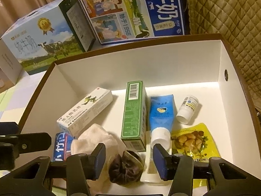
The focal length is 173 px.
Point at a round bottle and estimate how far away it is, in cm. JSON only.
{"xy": [187, 107], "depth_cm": 28.4}
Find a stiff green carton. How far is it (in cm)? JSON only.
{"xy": [133, 117], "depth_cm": 26.8}
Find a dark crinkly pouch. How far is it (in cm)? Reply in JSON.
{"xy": [125, 168], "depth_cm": 24.2}
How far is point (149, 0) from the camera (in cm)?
38.2
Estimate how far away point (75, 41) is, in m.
0.470
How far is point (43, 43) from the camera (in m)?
0.474
